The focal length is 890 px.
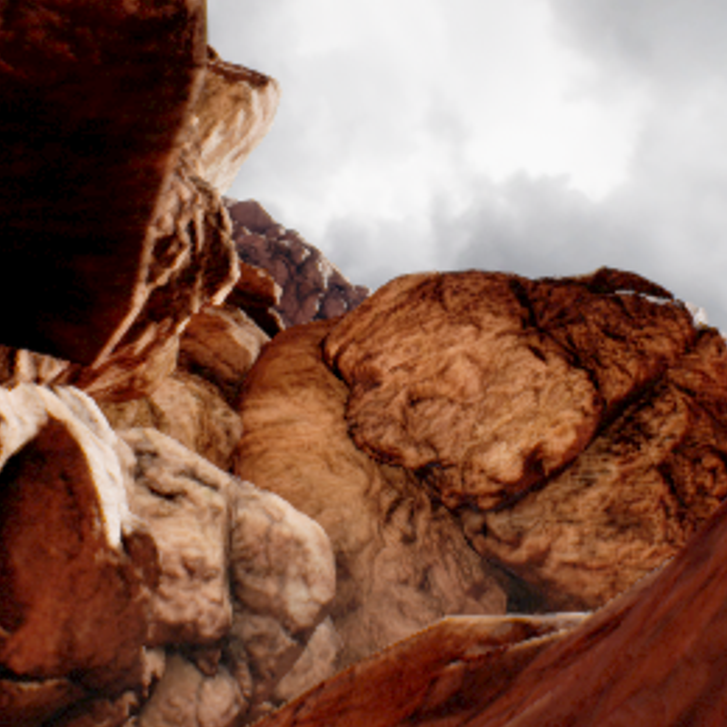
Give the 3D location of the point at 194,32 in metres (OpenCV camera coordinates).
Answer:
(-0.42, -0.83, 2.13)

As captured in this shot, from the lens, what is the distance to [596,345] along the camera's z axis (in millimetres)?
38231

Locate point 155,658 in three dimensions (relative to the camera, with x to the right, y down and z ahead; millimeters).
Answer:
(-6462, 8917, 31069)

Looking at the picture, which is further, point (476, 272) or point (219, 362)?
point (219, 362)

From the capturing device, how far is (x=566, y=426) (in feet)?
114

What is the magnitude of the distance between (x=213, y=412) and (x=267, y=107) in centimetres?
1501

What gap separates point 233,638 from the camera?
33.2m

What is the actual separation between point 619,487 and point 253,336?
77.1ft

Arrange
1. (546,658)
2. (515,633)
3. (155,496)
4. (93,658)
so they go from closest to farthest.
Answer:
(546,658) → (515,633) → (93,658) → (155,496)

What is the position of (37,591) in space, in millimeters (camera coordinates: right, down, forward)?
(-6436, 4303, 19496)

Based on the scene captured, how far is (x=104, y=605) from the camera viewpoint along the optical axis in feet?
66.0

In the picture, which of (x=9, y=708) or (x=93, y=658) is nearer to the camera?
(x=9, y=708)

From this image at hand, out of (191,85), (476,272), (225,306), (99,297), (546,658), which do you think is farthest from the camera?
(225,306)

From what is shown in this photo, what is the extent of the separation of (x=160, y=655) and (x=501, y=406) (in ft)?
51.0

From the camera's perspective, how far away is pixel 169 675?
105ft

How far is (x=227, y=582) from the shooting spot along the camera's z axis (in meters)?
33.3

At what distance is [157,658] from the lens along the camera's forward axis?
102 ft

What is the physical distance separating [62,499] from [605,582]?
23208mm

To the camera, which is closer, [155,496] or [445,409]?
[155,496]

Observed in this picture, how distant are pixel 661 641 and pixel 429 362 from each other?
117 feet

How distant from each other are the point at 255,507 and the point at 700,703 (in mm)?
31222

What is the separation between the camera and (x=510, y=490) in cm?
3678

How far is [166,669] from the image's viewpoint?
32.0m
